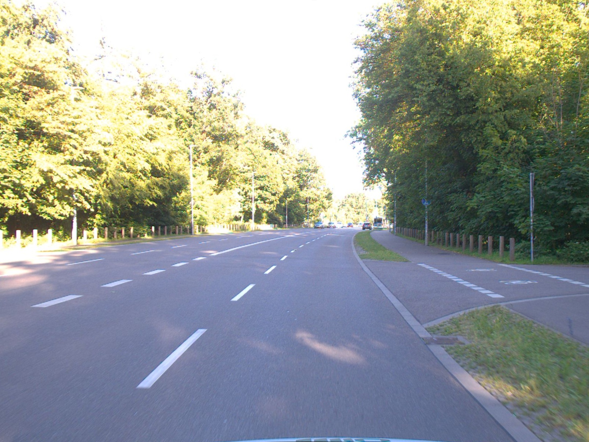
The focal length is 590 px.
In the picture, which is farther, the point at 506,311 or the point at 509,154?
the point at 509,154

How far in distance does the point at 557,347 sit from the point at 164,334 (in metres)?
4.96

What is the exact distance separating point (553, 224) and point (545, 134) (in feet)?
15.9

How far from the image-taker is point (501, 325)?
27.0 feet

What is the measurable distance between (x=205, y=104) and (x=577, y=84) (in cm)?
5786

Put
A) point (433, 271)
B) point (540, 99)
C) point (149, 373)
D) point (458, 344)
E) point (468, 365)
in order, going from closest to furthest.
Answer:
point (149, 373) → point (468, 365) → point (458, 344) → point (433, 271) → point (540, 99)

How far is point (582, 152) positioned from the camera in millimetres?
23364

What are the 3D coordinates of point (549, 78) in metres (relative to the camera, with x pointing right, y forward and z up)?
(10.88, 25.05, 5.80)

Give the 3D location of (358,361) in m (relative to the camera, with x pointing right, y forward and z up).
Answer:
(0.72, 6.63, -1.50)

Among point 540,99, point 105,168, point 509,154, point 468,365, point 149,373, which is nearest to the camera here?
point 149,373

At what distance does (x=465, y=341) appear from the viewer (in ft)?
25.3

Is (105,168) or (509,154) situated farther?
(105,168)

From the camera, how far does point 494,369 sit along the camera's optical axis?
6.21m

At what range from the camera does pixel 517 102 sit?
26.8 m

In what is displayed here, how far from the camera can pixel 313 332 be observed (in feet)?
27.3

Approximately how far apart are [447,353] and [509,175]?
20.8 meters

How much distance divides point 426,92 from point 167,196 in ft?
84.2

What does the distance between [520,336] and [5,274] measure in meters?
12.7

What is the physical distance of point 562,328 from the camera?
27.1 feet

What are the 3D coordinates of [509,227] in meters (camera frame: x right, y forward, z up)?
(9.67, 26.50, -0.27)

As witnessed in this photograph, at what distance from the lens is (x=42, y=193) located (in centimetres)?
3383

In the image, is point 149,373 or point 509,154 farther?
point 509,154

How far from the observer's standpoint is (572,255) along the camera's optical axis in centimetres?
2130
